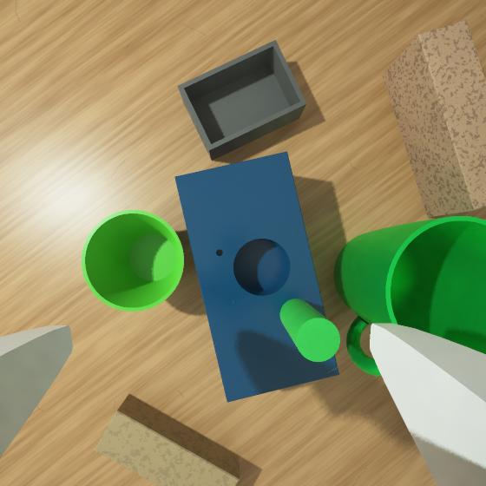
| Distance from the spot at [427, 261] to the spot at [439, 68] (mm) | 139 mm |
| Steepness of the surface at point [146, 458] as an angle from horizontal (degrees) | 0° |
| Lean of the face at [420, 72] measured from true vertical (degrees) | 0° |
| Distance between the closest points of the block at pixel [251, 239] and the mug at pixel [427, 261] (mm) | 13 mm |
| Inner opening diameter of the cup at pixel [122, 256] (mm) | 62 mm |
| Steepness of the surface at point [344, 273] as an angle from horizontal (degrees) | 87° |
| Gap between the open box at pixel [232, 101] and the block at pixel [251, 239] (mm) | 22 mm |
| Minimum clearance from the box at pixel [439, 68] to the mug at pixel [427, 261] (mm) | 26 mm |
